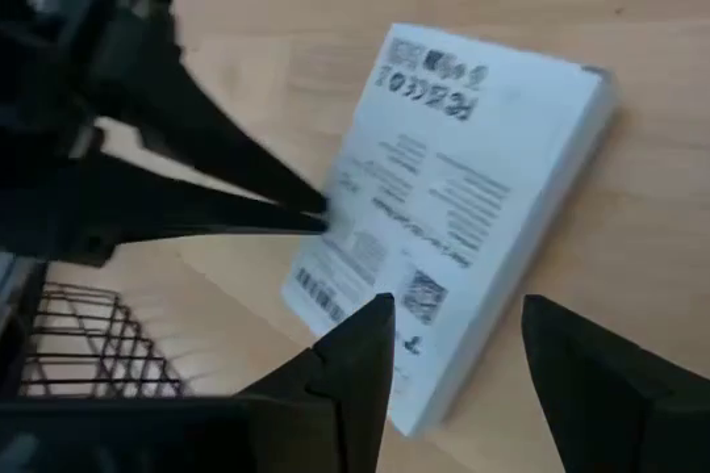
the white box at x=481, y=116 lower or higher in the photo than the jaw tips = higher
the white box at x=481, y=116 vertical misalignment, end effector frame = up 2 in
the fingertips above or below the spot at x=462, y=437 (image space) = above
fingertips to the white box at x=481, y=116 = 2 in
